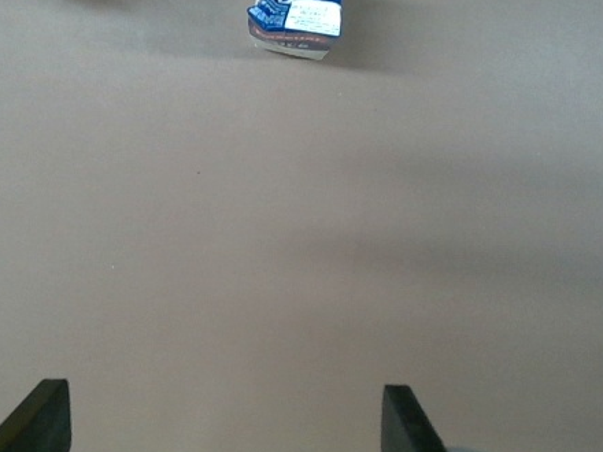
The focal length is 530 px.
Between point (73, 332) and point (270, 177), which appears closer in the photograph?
point (270, 177)

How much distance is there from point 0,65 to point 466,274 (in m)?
0.581

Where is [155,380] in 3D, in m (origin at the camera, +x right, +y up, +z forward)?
(-0.185, -0.194, 0.662)

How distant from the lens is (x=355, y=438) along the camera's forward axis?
2.271ft

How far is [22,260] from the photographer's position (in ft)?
2.018

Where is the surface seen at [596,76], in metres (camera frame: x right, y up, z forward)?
(0.315, 0.161, 0.586)

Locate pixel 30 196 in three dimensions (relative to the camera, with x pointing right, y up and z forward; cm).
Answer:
(-31.6, 3.4, 59.6)

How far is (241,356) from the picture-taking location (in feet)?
2.156

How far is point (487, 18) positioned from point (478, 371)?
412 mm

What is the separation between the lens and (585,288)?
0.649m

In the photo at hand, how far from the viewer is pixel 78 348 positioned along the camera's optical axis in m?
0.647

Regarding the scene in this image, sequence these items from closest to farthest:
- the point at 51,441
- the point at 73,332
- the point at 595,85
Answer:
1. the point at 51,441
2. the point at 595,85
3. the point at 73,332

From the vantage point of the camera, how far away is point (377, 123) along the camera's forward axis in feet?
1.938

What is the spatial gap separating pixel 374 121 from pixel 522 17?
0.185 meters

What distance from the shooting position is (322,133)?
0.591m

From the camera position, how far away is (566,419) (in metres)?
0.694

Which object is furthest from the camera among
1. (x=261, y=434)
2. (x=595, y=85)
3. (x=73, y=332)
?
(x=261, y=434)

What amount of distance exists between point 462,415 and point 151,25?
0.597 meters

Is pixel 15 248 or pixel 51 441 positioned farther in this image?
pixel 15 248

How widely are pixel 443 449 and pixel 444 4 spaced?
0.536 meters

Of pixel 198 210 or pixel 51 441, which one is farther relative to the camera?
pixel 198 210

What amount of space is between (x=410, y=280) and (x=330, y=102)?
22.8cm

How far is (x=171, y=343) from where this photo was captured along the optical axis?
649 mm
